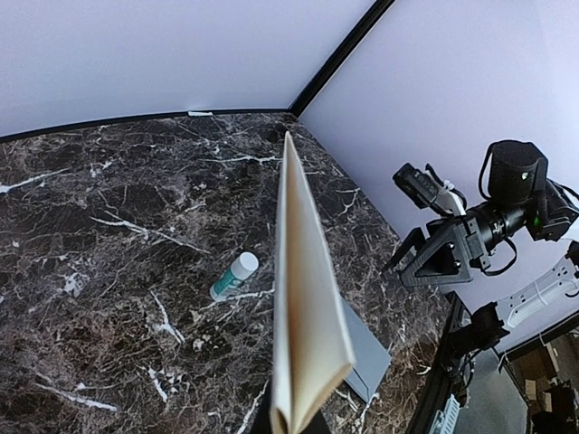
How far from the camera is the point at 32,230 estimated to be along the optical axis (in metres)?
0.283

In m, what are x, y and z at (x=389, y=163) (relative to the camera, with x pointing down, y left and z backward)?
(-0.153, -0.299, -0.821)

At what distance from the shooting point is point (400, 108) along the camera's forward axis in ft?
2.485

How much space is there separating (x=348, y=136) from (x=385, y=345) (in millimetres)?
595

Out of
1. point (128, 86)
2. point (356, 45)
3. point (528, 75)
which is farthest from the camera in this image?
point (356, 45)

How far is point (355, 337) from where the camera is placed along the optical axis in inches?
18.70

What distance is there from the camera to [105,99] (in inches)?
17.13

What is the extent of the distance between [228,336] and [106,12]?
1.514ft

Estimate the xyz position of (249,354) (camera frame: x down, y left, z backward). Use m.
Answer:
(0.169, 0.040, -0.359)

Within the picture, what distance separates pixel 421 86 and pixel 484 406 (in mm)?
827

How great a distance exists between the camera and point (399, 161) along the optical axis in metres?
0.802

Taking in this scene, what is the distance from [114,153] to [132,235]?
0.490 ft

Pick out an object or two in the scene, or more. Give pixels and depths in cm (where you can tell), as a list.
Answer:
- envelope (366, 356): 46.0 cm
- folded letter (303, 298)

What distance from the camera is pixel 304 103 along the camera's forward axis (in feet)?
2.946

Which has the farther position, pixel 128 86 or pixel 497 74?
pixel 497 74

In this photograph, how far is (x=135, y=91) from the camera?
470mm

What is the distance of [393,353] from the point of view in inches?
19.71

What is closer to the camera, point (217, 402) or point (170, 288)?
point (217, 402)
